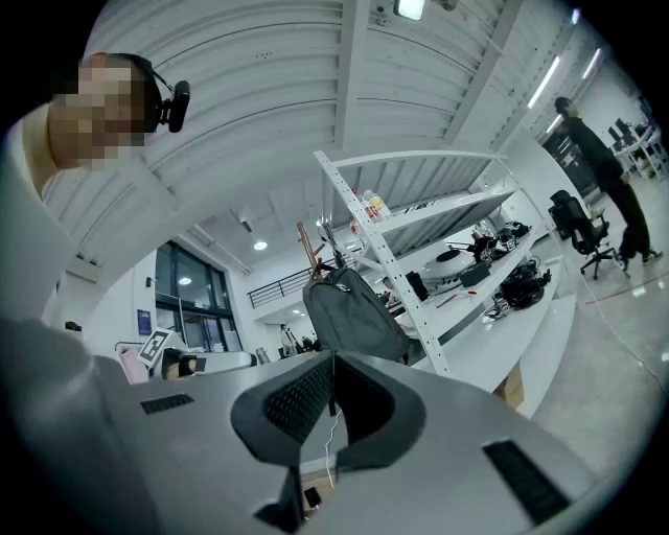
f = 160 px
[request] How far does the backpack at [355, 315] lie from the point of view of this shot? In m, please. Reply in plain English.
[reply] It's roughly 0.52 m from the lens.
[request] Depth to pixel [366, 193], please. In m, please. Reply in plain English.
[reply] Close to 0.67 m.
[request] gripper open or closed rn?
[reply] Looks closed or nearly closed
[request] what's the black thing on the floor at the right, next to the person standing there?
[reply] It's a black office chair on wheels.
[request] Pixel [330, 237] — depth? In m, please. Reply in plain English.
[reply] 1.19 m or so.
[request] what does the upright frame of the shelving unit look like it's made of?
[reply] White painted metal
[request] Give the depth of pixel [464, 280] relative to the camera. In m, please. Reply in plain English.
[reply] Looks like 0.69 m.
